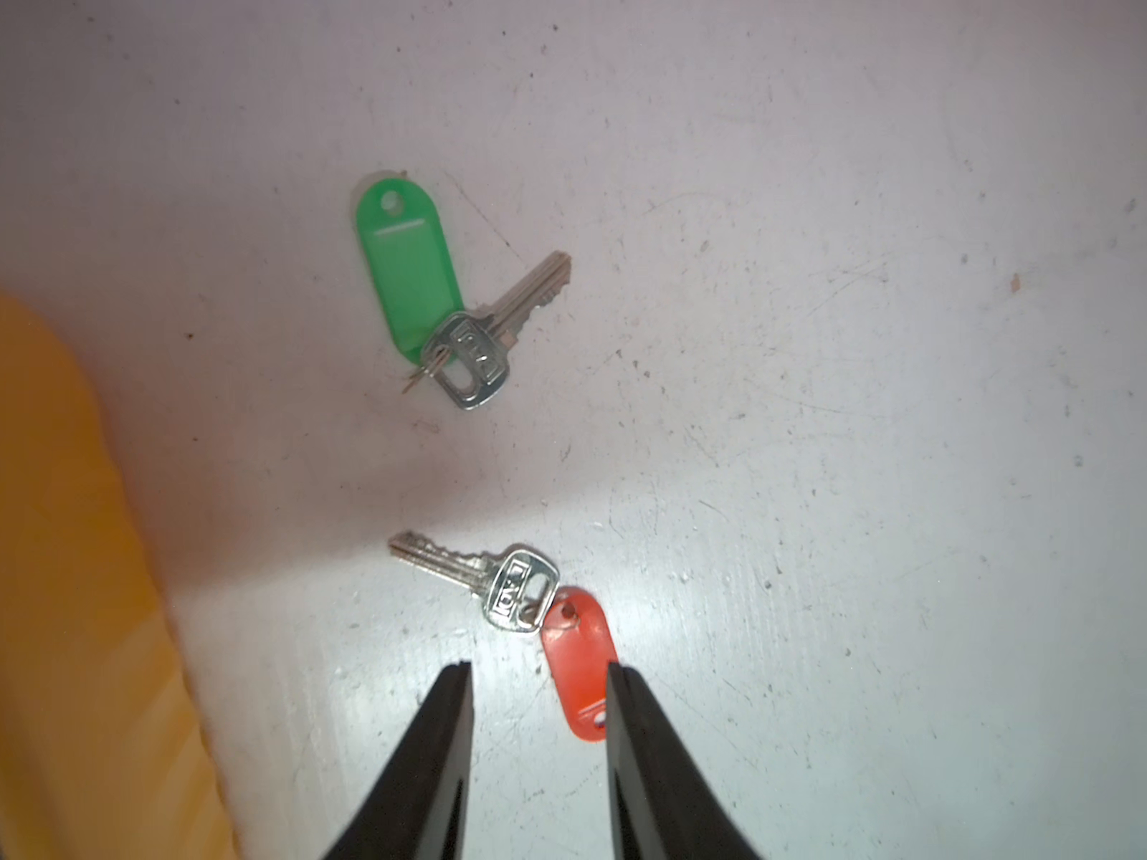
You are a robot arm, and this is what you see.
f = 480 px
- Suppose you tipped the photo onto its side so its top edge faced right. Which of the red tag at x=578, y=646 or the green tag at x=397, y=213 would sit nearer the left edge?
- the red tag
- If you spun the picture half a turn, which of the green tag at x=397, y=213 or the red tag at x=578, y=646 would sit lower in the frame?
- the green tag
- If you cut out the green tag at x=397, y=213 and the red tag at x=578, y=646 and pasted them in a row reversing their left-to-right order, which would be leftmost, the green tag at x=397, y=213 or the red tag at x=578, y=646?
- the red tag
- Tallying items from right to left across the image, does the red tag at x=578, y=646 get tallied before the green tag at x=397, y=213?
- yes
